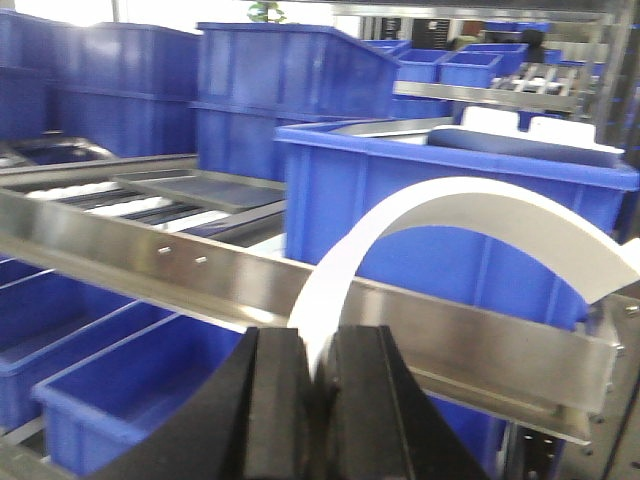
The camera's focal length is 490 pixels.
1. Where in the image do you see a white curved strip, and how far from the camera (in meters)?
(x=470, y=205), 0.183 m
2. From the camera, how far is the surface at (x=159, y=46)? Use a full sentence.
In this image, the depth of the surface at (x=159, y=46) is roughly 1.145 m.
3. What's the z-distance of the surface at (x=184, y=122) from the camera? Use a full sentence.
Seen from the camera, the surface at (x=184, y=122) lies at a depth of 1.254 m.
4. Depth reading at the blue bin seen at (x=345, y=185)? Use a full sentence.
The blue bin seen at (x=345, y=185) has a depth from the camera of 0.549 m.
